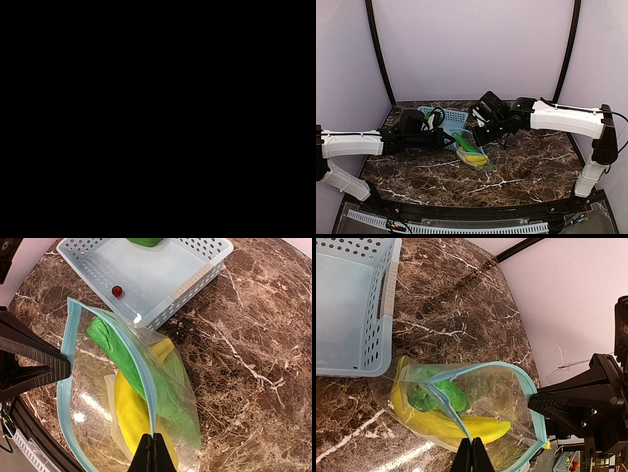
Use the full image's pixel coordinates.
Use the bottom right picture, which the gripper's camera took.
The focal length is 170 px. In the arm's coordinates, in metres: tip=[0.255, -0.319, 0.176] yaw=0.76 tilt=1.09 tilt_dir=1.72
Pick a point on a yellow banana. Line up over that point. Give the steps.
Yellow banana: pixel (482, 427)
Spot straight below the gripper: (383, 427)
Error right in the picture ≈ 0.073 m
Error up in the picture ≈ 0.008 m
Picture right, in the arm's axes = (cos(yaw), sin(yaw)) = (cos(0.76), sin(0.76)) = (0.725, 0.689)
Picture up, in the arm's axes = (-sin(yaw), cos(yaw)) = (-0.689, 0.725)
Move = error right × picture right + error up × picture up = 0.073 × (0.725, 0.689) + 0.008 × (-0.689, 0.725) = (0.047, 0.056) m
Goal = tip + move = (0.255, -0.319) + (0.047, 0.056) = (0.302, -0.263) m
Length of the move = √(0.047² + 0.056²) = 0.073 m
Already lined up (within 0.02 m)? 0.073 ≥ 0.02, so no
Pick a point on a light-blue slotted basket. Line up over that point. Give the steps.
Light-blue slotted basket: pixel (345, 311)
Spot straight below the gripper: (383, 427)
Error right in the picture ≈ -0.087 m
Error up in the picture ≈ 0.148 m
Picture right, in the arm's axes = (cos(yaw), sin(yaw)) = (cos(0.76), sin(0.76)) = (0.725, 0.689)
Picture up, in the arm's axes = (-sin(yaw), cos(yaw)) = (-0.689, 0.725)
Move = error right × picture right + error up × picture up = -0.087 × (0.725, 0.689) + 0.148 × (-0.689, 0.725) = (-0.165, 0.047) m
Goal = tip + move = (0.255, -0.319) + (-0.165, 0.047) = (0.090, -0.272) m
Length of the move = √((-0.165)² + 0.047²) = 0.172 m
Already lined up (within 0.02 m)? 0.172 ≥ 0.02, so no
